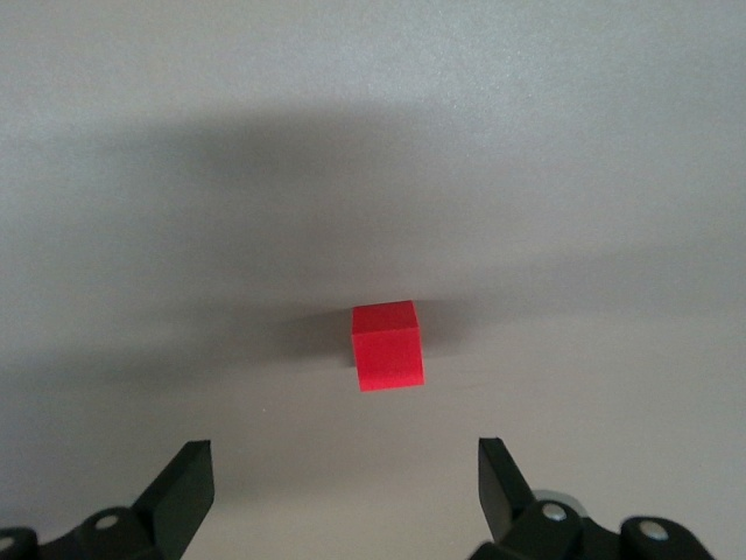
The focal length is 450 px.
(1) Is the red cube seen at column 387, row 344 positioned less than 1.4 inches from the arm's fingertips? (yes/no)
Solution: No
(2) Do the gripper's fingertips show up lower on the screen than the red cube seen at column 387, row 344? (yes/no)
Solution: Yes
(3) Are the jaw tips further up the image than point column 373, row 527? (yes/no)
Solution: Yes
